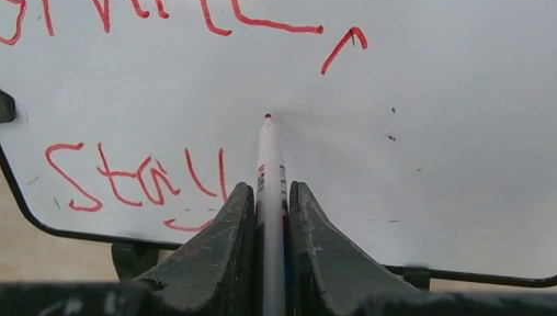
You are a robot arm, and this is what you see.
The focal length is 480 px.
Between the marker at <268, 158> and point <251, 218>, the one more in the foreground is point <251, 218>.
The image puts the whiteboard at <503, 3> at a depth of sixteen centimetres.
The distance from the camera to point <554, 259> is twenty-two centimetres.
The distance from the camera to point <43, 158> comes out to twenty-five centimetres.
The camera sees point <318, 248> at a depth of ten centimetres.
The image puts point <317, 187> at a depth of twenty-three centimetres.
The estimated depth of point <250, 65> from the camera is twenty centimetres.
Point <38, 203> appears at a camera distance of twenty-eight centimetres.
